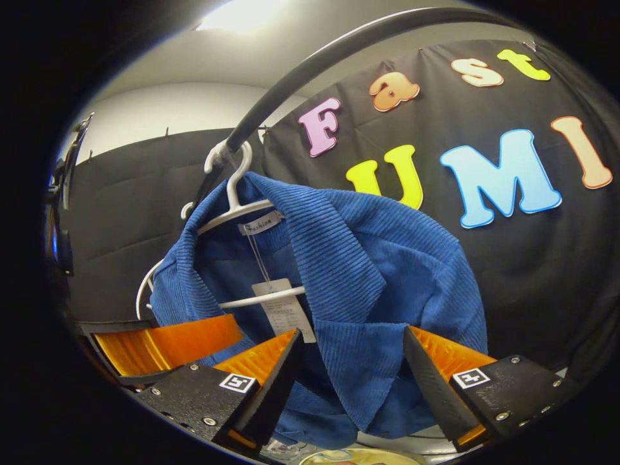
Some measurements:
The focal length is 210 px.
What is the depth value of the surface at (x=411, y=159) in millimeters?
629 mm

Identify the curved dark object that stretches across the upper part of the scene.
It is a rail that clothes hangers hang from.

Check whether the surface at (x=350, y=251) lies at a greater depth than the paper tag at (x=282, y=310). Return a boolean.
false

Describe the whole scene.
A blue corduroy jacket hangs on a white hanger from a dark curved rail, with a gripper's two orange and black fingers reaching toward it. Behind it, black cloth is decorated with colorful letters reading "Fast UMI". The view is a round fisheye image with dark edges, and a bright light shines on the ceiling.

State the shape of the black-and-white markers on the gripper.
Square

